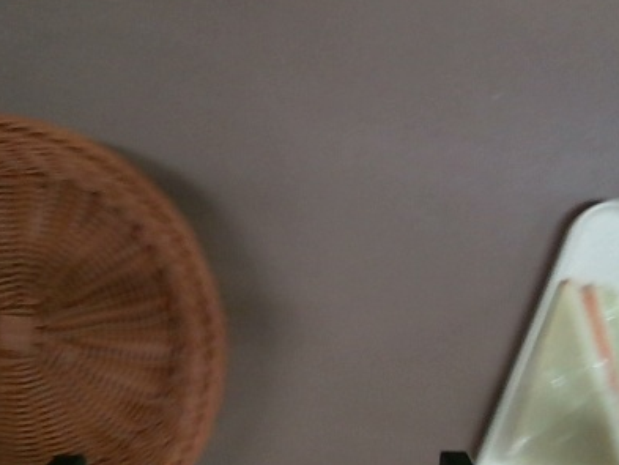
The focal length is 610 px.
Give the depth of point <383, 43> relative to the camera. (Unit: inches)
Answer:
That's 16.5 inches.
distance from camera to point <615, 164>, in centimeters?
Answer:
Approximately 42.8 centimeters.
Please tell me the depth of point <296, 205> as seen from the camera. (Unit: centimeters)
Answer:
43.5 centimeters.
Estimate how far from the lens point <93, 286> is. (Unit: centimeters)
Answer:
Roughly 42.9 centimeters.
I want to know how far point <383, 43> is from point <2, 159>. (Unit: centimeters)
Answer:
They're about 26.5 centimeters apart.
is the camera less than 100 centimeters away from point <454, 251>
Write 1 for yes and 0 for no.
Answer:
1
